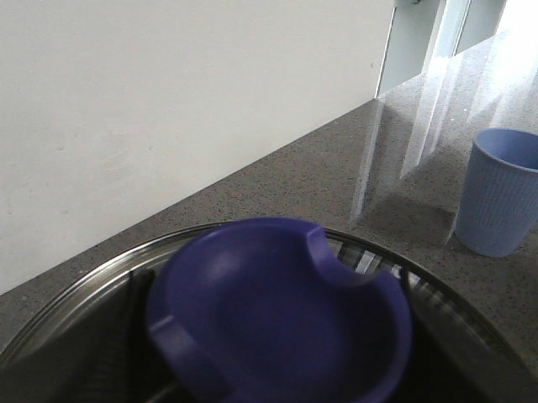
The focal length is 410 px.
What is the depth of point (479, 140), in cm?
38.4
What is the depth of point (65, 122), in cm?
31.5
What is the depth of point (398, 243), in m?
0.408
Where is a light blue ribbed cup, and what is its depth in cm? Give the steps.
Position in the image: (498, 213)
Endpoints: (489, 255), (515, 130)
Size in pixels = √((515 − 489)² + (255 − 130)²) = 128 px
Physical size ≈ 11.8 cm
Depth = focal length × physical size ÷ size in pixels = 410 × 11.8 ÷ 128 = 37.8 cm
